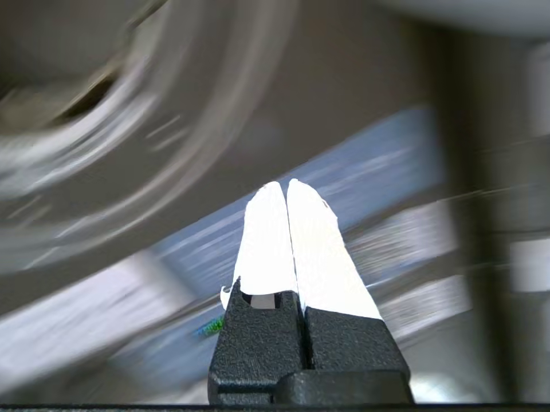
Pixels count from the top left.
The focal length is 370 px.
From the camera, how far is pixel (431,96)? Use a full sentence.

From where the picture was taken, pixel (431,96) is about 367mm away.

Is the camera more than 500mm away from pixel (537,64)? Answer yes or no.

no

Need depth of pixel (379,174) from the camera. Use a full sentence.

Pixel (379,174) is at a depth of 397mm.

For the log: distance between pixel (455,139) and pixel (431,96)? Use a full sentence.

Measured point to point, pixel (455,139) and pixel (431,96) are 61mm apart.

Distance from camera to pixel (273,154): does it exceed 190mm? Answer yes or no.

yes

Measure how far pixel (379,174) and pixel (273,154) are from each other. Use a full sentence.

The distance separating pixel (379,174) and pixel (273,154) is roughly 121mm.

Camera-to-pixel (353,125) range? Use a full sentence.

The camera's distance to pixel (353,125) comes out to 362mm.

